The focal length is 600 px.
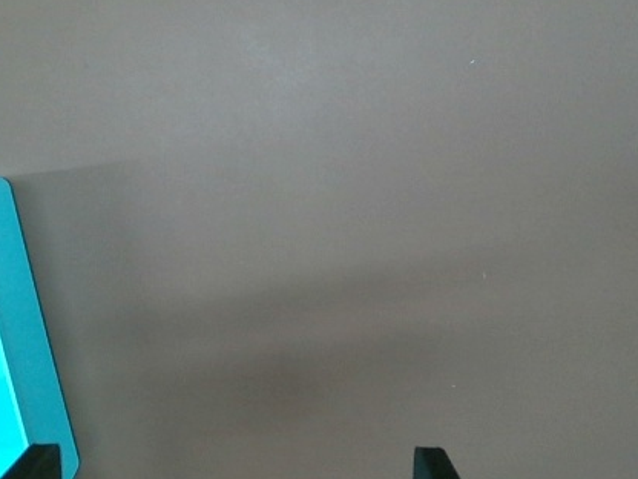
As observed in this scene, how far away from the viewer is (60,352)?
0.565m

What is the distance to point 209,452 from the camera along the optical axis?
0.587 m

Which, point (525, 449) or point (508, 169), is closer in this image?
point (508, 169)

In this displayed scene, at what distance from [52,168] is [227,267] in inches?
7.44

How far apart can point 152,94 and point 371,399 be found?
14.10 inches

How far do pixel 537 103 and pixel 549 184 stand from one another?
7.6 centimetres

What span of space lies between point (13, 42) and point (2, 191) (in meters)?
0.137

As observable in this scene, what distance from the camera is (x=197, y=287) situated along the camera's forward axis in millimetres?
563

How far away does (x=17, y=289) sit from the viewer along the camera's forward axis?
0.513 m

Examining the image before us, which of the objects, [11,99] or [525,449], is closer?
[11,99]

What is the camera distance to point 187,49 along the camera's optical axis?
53.2 cm

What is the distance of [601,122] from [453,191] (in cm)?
14.9

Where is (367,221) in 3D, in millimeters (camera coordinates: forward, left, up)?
(562, -44, 17)

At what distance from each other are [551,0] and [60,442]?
0.607 meters

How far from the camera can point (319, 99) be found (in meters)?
0.544

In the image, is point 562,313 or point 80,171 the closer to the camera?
point 80,171

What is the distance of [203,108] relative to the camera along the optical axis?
540 mm

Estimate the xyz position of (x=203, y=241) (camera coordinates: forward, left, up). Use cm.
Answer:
(55.7, 11.0, -0.2)

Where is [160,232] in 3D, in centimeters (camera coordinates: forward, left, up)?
(55.4, 15.1, 0.7)

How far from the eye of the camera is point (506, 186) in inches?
22.21

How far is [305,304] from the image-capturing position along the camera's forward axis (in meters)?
0.571
